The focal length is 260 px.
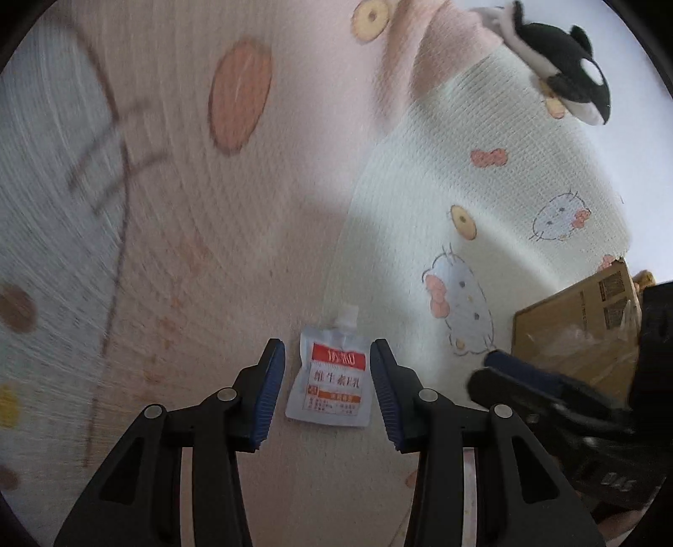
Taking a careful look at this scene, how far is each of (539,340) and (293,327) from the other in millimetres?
288

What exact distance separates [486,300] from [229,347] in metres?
0.30

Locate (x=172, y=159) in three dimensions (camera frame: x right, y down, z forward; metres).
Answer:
(-0.062, -0.047, 0.079)

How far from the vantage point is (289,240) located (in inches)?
8.80

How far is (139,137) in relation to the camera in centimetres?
5.9

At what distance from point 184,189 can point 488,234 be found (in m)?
0.40

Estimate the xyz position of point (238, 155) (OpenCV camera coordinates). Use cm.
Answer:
(-5.0, -6.7, 12.1)

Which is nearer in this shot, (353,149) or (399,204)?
(353,149)

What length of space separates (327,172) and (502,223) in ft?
1.05

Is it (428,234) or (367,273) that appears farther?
(428,234)

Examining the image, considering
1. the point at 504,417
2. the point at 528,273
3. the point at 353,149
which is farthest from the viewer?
the point at 528,273

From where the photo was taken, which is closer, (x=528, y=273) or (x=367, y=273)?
(x=367, y=273)

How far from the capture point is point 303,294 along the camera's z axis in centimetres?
21.6

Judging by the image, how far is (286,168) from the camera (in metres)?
0.18

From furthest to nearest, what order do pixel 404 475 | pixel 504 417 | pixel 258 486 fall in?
pixel 404 475 > pixel 258 486 > pixel 504 417

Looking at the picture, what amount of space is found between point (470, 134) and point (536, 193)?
0.497ft

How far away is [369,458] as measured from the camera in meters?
0.18

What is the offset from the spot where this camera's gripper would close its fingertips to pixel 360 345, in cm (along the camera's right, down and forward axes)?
(2.5, 2.1, 8.5)

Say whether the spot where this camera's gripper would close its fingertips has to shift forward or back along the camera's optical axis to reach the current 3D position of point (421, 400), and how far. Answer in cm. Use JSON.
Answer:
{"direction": "back", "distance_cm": 5.9}

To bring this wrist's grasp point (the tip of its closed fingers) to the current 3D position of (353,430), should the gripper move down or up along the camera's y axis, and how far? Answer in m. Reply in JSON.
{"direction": "down", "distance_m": 0.088}

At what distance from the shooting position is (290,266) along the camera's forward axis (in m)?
0.22

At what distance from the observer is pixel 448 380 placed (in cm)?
23.2

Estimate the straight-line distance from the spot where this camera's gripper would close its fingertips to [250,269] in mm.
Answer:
96

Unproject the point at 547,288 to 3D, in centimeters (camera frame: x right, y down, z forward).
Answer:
(41.6, 1.6, 36.7)

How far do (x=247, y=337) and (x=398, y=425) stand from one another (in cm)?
14.6

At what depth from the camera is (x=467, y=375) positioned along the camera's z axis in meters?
0.24

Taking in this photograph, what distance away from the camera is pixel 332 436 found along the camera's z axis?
7.04 inches
